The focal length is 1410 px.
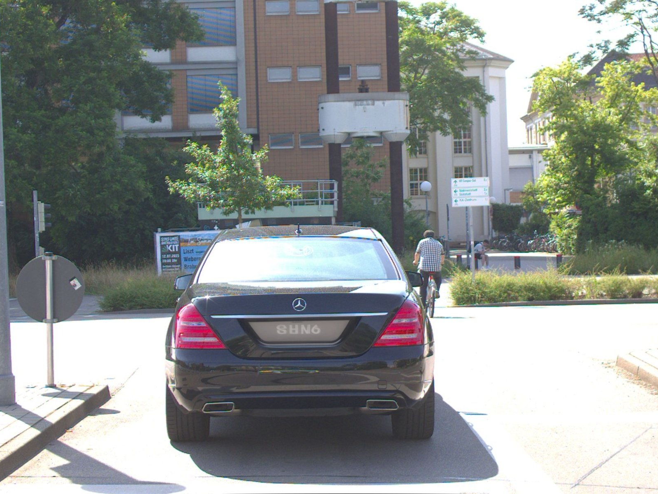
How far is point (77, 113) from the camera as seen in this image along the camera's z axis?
5242 centimetres

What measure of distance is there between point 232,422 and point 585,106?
6590cm

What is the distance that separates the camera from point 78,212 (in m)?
50.0

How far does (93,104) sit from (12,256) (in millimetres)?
7617

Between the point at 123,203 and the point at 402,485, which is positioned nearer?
the point at 402,485

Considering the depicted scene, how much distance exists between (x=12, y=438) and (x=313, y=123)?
67.7 metres

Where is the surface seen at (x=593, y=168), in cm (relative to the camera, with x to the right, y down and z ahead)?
(1409, -415, 7503)

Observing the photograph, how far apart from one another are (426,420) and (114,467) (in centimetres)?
207

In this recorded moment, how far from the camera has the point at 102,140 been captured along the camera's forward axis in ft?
163

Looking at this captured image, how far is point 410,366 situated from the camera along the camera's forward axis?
8752mm

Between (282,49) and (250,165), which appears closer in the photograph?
(250,165)

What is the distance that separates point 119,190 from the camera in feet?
166

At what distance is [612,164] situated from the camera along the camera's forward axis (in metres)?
76.4

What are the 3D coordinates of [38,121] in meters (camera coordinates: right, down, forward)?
(-10.27, -4.43, 49.97)

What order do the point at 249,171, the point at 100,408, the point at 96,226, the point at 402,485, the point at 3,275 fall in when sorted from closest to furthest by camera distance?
1. the point at 402,485
2. the point at 100,408
3. the point at 249,171
4. the point at 3,275
5. the point at 96,226

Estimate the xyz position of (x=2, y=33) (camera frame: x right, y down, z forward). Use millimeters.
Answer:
(-11261, -7300, 48608)

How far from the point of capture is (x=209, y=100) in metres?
76.8

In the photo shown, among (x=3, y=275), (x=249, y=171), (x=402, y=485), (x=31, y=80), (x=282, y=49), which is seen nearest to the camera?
(x=402, y=485)

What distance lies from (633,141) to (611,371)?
210ft

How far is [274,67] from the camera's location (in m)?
76.6

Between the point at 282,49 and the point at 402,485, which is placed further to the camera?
the point at 282,49

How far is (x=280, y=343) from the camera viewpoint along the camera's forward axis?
8.75m

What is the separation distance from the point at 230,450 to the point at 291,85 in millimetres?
67769
